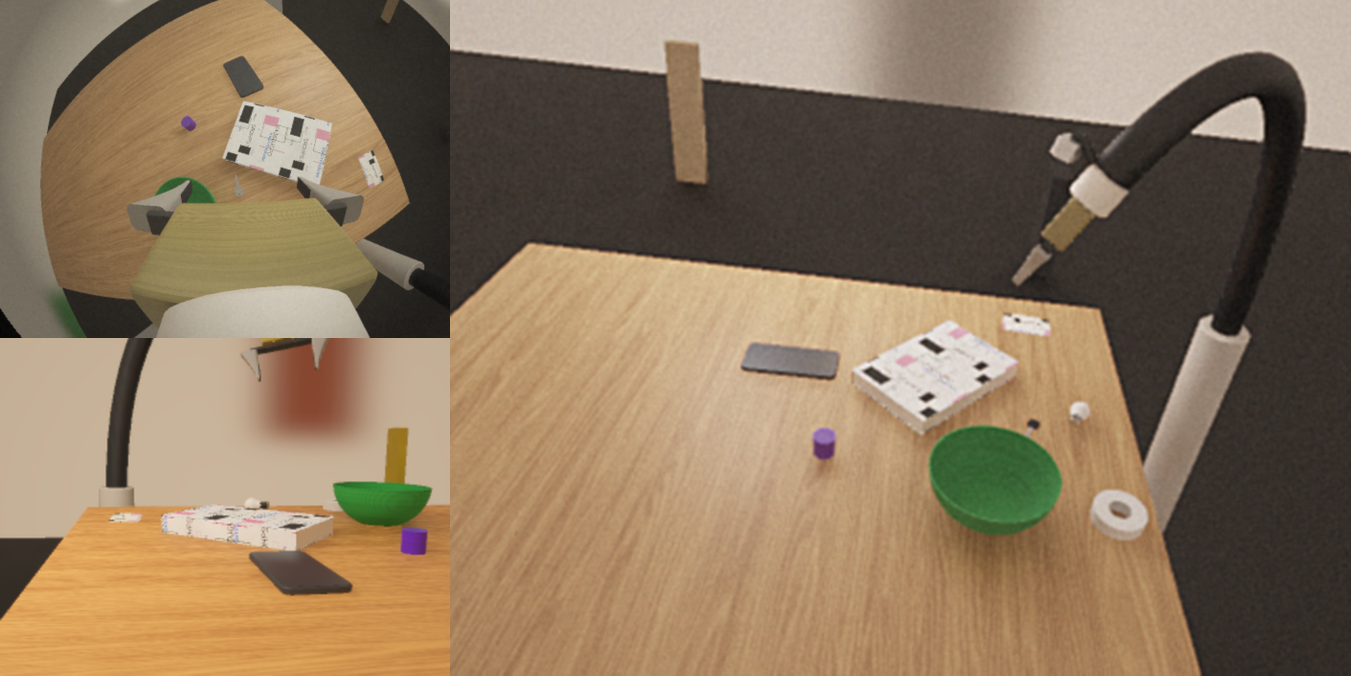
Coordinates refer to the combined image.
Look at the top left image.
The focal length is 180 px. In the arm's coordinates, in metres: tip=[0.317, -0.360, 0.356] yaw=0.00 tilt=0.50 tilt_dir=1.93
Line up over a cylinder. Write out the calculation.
Cylinder: pixel (188, 123)
Spot straight below the gripper: (262, 192)
Error right in the image ≈ -0.185 m
Error up in the image ≈ 0.183 m
Image right, in the arm's axes = (cos(yaw), sin(yaw)) = (cos(0.00), sin(0.00)) = (1.000, 0.000)
Image up, in the arm's axes = (-sin(yaw), cos(yaw)) = (0.000, 1.000)
Move = error right · image right + error up · image up = -0.185 · (1.000, 0.000) + 0.183 · (0.000, 1.000) = (-0.185, 0.183) m
Target = tip + move = (0.317, -0.360) + (-0.185, 0.183) = (0.132, -0.177) m
Distance to move = √((-0.185)² + 0.183²) = 0.260 m
Lined up before moving (within 0.02 m)? 0.260 ≥ 0.02, so no
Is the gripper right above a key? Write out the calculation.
Key: pixel (239, 188)
Spot straight below the gripper: (262, 192)
Error right in the image ≈ -0.057 m
Error up in the image ≈ 0.013 m
Image right, in the arm's axes = (cos(yaw), sin(yaw)) = (cos(0.00), sin(0.00)) = (1.000, 0.000)
Image up, in the arm's axes = (-sin(yaw), cos(yaw)) = (0.000, 1.000)
Move = error right · image right + error up · image up = -0.057 · (1.000, 0.000) + 0.013 · (0.000, 1.000) = (-0.057, 0.013) m
Target = tip + move = (0.317, -0.360) + (-0.057, 0.013) = (0.260, -0.347) m
Distance to move = √((-0.057)² + 0.013²) = 0.058 m
Lined up (within 0.02 m)? 0.058 ≥ 0.02, so no
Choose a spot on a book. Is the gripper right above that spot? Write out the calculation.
Book: pixel (279, 143)
Spot straight below the gripper: (262, 192)
Error right in the image ≈ 0.045 m
Error up in the image ≈ 0.109 m
Image right, in the arm's axes = (cos(yaw), sin(yaw)) = (cos(0.00), sin(0.00)) = (1.000, 0.000)
Image up, in the arm's axes = (-sin(yaw), cos(yaw)) = (0.000, 1.000)
Move = error right · image right + error up · image up = 0.045 · (1.000, 0.000) + 0.109 · (0.000, 1.000) = (0.045, 0.109) m
Target = tip + move = (0.317, -0.360) + (0.045, 0.109) = (0.362, -0.251) m
Distance to move = √(0.045² + 0.109²) = 0.118 m
Lined up (within 0.02 m)? 0.118 ≥ 0.02, so no
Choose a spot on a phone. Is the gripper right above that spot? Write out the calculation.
Phone: pixel (243, 76)
Spot straight below the gripper: (262, 192)
Error right in the image ≈ -0.032 m
Error up in the image ≈ 0.327 m
Image right, in the arm's axes = (cos(yaw), sin(yaw)) = (cos(0.00), sin(0.00)) = (1.000, 0.000)
Image up, in the arm's axes = (-sin(yaw), cos(yaw)) = (0.000, 1.000)
Move = error right · image right + error up · image up = -0.032 · (1.000, 0.000) + 0.327 · (0.000, 1.000) = (-0.032, 0.327) m
Target = tip + move = (0.317, -0.360) + (-0.032, 0.327) = (0.285, -0.033) m
Distance to move = √((-0.032)² + 0.327²) = 0.329 m
Lined up (within 0.02 m)? 0.329 ≥ 0.02, so no
